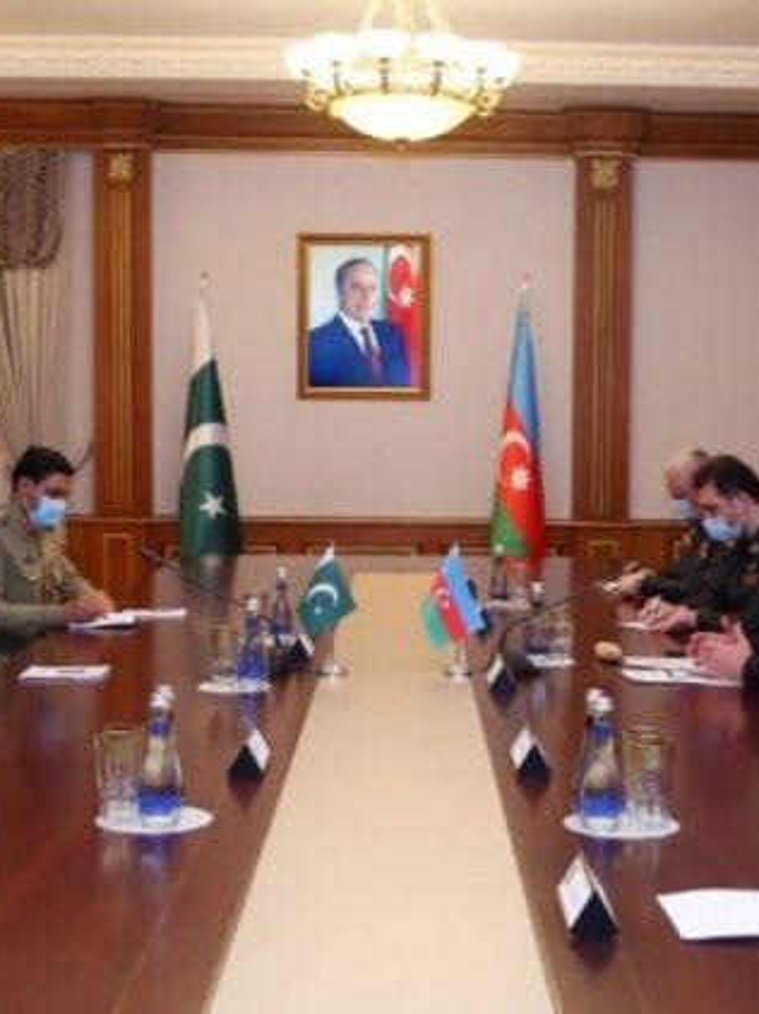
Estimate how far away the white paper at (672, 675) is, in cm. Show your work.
Edges: (622, 676), (738, 683)
Real size ≈ 26.5 cm
Apparent size = √((738 - 622)² + (683 - 676)²) = 116 px
Focal length ≈ 1670 px
Depth = focal length × real size / apparent size = 1670 × 26.5 / 116 = 381.5 cm
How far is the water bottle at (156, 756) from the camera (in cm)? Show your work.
Edges: (159, 685), (159, 828)
Real size ≈ 20.5 cm
Apparent size = 828 - 685 = 143 px
Depth = focal length × real size / apparent size = 1670 × 20.5 / 143 = 239.4 cm
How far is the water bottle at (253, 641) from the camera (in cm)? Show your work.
Edges: (252, 595), (252, 684)
Real size ≈ 19.1 cm
Apparent size = 684 - 595 = 89 px
Depth = focal length × real size / apparent size = 1670 × 19.1 / 89 = 358.4 cm
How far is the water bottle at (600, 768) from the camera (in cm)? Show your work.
Edges: (604, 691), (598, 828)
Real size ≈ 19.7 cm
Apparent size = √((604 - 598)² + (828 - 691)²) = 137 px
Depth = focal length × real size / apparent size = 1670 × 19.7 / 137 = 240.1 cm
